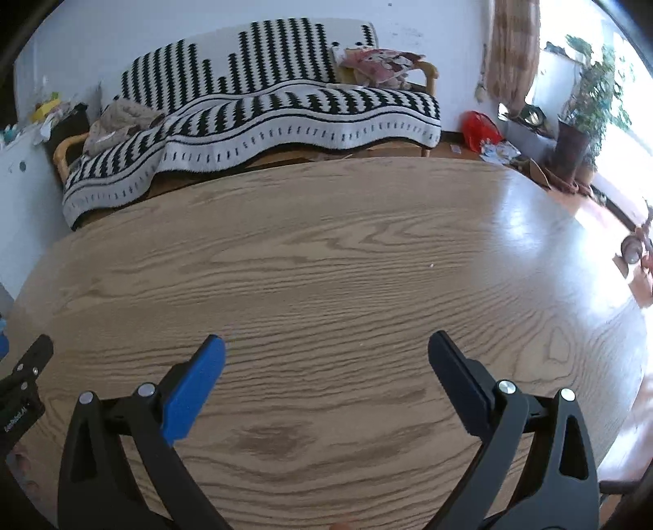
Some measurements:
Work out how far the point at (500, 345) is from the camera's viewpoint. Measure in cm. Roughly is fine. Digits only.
17
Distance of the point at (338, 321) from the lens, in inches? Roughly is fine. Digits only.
8
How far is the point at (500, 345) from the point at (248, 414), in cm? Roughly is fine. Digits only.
21
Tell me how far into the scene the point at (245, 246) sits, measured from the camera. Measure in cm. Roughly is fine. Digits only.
26
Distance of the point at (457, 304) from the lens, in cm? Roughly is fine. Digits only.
20
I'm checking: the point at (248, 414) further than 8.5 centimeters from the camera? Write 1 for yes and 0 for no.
1
